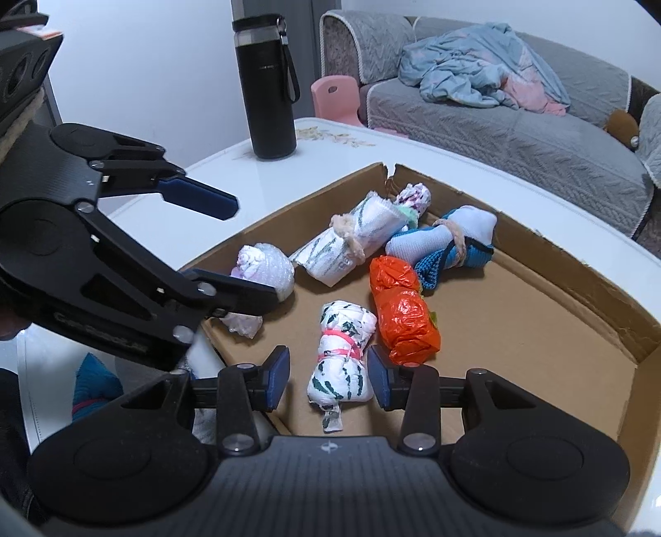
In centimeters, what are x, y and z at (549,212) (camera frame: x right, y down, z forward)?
(27.8, -8.4, 30.6)

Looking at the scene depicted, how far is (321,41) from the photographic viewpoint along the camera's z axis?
104.7 centimetres

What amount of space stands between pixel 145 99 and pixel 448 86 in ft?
3.884

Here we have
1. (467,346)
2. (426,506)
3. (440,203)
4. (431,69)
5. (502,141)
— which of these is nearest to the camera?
(426,506)

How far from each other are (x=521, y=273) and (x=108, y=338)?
0.285 m

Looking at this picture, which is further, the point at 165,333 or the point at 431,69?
the point at 431,69

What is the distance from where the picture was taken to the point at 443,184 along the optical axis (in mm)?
266

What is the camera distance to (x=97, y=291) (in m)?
0.080

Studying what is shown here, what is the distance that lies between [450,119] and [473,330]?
39.60 inches

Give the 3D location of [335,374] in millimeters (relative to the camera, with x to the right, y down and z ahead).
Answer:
(4, 52, 164)

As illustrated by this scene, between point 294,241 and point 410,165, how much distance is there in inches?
9.11

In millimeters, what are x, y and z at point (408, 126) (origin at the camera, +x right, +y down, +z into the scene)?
(310, -594, 1060)

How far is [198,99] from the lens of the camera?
3.662 feet

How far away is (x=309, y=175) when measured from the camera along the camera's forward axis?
0.390 meters

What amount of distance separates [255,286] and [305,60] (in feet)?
7.034

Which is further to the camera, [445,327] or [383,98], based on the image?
[383,98]

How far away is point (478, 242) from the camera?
0.703 feet

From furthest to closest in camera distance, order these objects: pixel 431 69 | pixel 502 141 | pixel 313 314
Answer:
pixel 431 69 > pixel 502 141 > pixel 313 314

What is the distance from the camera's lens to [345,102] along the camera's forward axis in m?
1.057

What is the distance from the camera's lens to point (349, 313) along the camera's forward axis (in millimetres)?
192

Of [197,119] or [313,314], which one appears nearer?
[313,314]

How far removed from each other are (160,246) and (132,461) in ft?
1.047

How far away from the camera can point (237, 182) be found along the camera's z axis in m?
0.395
